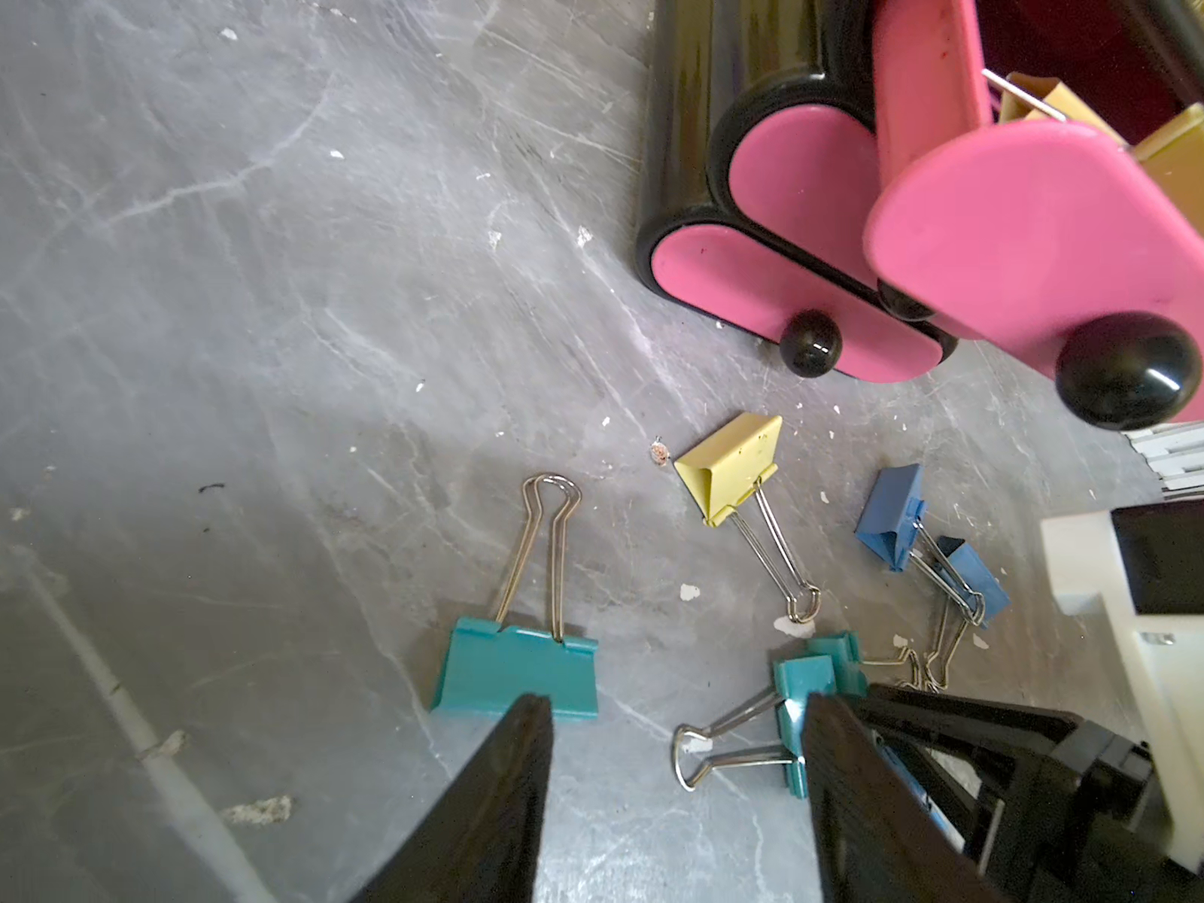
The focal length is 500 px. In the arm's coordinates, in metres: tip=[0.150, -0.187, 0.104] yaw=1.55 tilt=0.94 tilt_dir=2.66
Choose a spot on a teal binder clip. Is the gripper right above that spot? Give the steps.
Teal binder clip: at (503, 663)
Where the gripper would land: (528, 683)
Error right in the image ≈ -0.009 m
Error up in the image ≈ 0.006 m
Image right, in the arm's axes = (cos(yaw), sin(yaw)) = (cos(1.55), sin(1.55)) = (0.021, 1.000)
Image up, in the arm's axes = (-sin(yaw), cos(yaw)) = (-1.000, 0.021)
Move = error right × image right + error up × image up = -0.009 × (0.021, 1.000) + 0.006 × (-1.000, 0.021) = (-0.006, -0.009) m
New position = tip + move = (0.150, -0.187) + (-0.006, -0.009) = (0.144, -0.196) m
Distance to move = √((-0.006)² + (-0.009)²) = 0.011 m
Lined up (within 0.02 m)? 0.011 < 0.02, so yes
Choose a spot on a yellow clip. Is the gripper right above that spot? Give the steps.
Yellow clip: at (728, 465)
Where the gripper would land: (528, 683)
Error right in the image ≈ 0.085 m
Error up in the image ≈ 0.083 m
Image right, in the arm's axes = (cos(yaw), sin(yaw)) = (cos(1.55), sin(1.55)) = (0.021, 1.000)
Image up, in the arm's axes = (-sin(yaw), cos(yaw)) = (-1.000, 0.021)
Move = error right × image right + error up × image up = 0.085 × (0.021, 1.000) + 0.083 × (-1.000, 0.021) = (-0.081, 0.087) m
New position = tip + move = (0.150, -0.187) + (-0.081, 0.087) = (0.069, -0.100) m
Distance to move = √((-0.081)² + 0.087²) = 0.119 m
Lined up (within 0.02 m)? 0.119 ≥ 0.02, so no
